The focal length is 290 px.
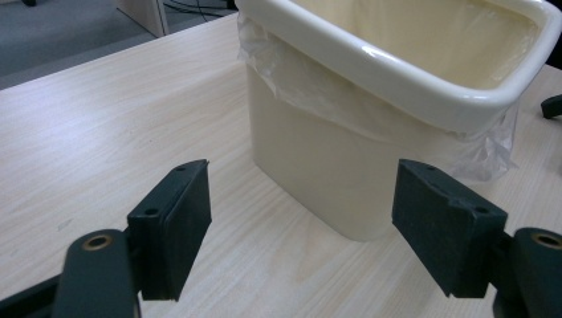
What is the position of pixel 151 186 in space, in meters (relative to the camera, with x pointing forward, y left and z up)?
(0.244, 0.110, -0.023)

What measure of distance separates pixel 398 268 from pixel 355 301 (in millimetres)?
44

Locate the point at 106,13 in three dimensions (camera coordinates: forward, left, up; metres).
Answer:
(1.772, 1.083, 0.904)

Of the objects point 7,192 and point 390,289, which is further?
point 7,192

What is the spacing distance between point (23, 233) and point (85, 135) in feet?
0.332

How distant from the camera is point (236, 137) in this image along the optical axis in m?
0.290

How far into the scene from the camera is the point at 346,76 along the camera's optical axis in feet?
0.434

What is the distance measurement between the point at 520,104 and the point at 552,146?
0.076 m

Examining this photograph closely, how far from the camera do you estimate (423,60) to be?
0.252 m

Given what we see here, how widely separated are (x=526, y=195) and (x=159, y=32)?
1782 mm

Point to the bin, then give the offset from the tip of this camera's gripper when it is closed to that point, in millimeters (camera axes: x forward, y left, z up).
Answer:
(345,172), offset (68, -31, -1)

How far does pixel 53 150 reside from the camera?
26.0 centimetres

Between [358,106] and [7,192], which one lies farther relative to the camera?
[7,192]

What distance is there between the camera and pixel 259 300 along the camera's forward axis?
193mm

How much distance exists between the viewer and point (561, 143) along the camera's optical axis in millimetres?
327

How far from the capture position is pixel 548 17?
0.577 ft

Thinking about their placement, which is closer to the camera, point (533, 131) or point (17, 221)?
point (17, 221)

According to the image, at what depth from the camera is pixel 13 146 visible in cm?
25.9
